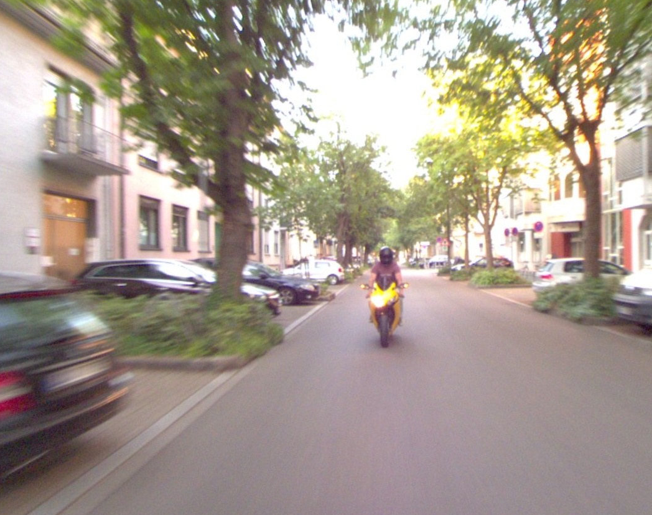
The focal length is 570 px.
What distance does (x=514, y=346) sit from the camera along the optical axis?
9.88m

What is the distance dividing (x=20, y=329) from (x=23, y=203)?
38.8ft

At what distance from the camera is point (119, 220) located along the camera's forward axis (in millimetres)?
19131

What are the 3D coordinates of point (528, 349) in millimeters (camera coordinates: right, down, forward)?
(3529, 1592, 9431)

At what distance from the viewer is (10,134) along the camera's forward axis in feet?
46.3

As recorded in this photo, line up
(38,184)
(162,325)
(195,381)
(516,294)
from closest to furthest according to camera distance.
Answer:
(195,381) → (162,325) → (38,184) → (516,294)

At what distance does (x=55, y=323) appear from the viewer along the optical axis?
4477mm

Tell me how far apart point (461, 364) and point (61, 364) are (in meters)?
5.66

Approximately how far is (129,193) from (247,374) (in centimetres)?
1326

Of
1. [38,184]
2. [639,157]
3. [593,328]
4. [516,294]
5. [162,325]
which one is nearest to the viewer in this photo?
[162,325]

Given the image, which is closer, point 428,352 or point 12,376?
point 12,376

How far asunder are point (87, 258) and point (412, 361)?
12.6 m

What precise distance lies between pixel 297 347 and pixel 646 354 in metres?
6.09

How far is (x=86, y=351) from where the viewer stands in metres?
4.54

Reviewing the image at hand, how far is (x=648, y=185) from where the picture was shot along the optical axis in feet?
66.4

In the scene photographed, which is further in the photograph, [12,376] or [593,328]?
[593,328]

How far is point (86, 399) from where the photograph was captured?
4.29m

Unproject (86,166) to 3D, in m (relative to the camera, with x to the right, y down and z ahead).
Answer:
(-6.20, -2.41, 15.67)

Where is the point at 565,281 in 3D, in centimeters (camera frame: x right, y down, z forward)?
(783, 76, 1760)

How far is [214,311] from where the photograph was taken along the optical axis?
9770mm

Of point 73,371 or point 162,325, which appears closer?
point 73,371

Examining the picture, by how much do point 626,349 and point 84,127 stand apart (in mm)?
15942

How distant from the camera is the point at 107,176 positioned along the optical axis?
1757 cm
